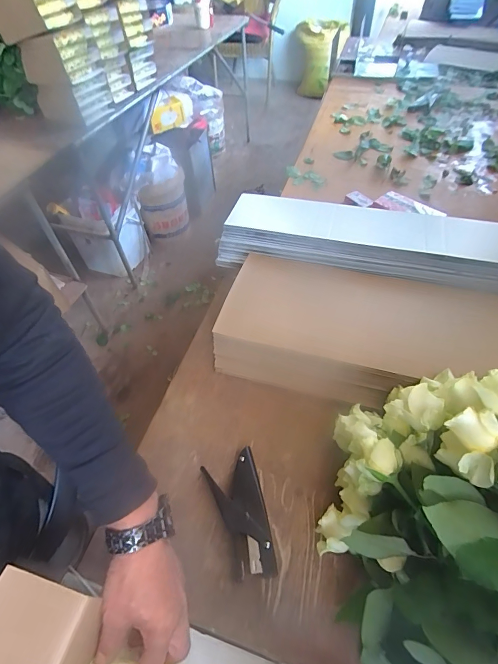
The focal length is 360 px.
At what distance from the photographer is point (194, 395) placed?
58.6cm

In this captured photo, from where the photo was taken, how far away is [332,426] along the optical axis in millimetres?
526

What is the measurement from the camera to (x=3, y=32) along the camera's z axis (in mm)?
1059

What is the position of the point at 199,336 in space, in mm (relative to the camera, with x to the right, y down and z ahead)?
(-89, 8, 643)

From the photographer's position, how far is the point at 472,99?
1.356m

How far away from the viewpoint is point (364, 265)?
2.296 ft

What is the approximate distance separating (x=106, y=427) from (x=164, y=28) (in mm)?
2296

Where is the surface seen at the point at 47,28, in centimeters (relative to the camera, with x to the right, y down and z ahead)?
(-57.7, -86.9, 102.6)

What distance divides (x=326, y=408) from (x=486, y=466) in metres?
0.241

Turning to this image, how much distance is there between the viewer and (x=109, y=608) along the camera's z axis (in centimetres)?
31.3

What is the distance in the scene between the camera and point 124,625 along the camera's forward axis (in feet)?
1.025

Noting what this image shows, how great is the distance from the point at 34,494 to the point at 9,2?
1.315 m

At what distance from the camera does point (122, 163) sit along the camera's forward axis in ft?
5.355

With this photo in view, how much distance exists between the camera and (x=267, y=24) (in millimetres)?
2074

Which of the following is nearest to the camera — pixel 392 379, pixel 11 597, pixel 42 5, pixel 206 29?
pixel 11 597

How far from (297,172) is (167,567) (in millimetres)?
964

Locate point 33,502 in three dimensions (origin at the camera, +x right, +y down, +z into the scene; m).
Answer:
(-0.231, 0.183, 0.385)

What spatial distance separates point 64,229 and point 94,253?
0.523 ft

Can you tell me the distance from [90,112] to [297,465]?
140.6cm

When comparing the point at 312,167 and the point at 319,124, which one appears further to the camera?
the point at 319,124

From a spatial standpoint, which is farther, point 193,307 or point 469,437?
point 193,307

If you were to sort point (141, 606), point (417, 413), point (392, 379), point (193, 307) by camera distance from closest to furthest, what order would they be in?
point (141, 606) < point (417, 413) < point (392, 379) < point (193, 307)
